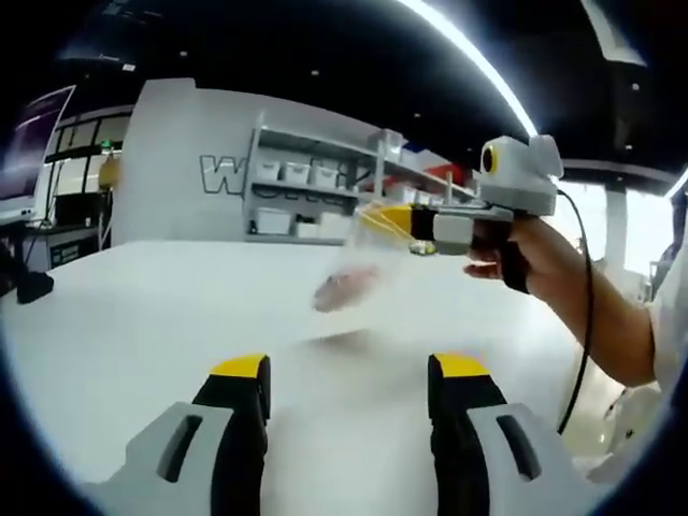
What is the depth value of point 311,261? In m, please. Number only.
Answer: 0.69
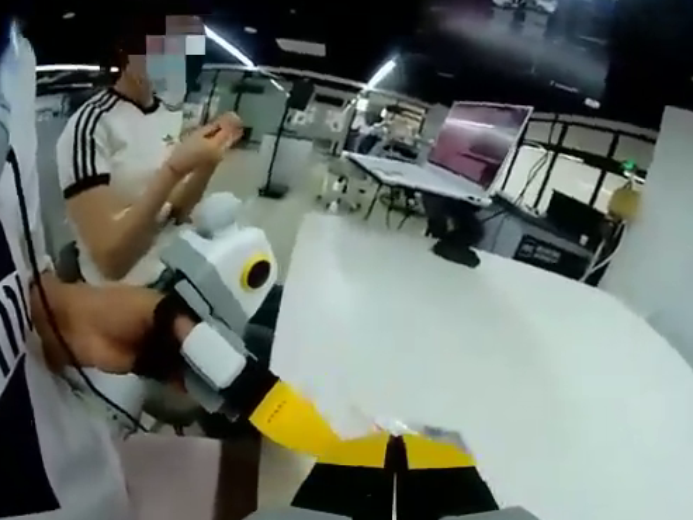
What is the depth value of the broad white counter at pixel 553,356? In m, please. Number only.
Answer: 0.32
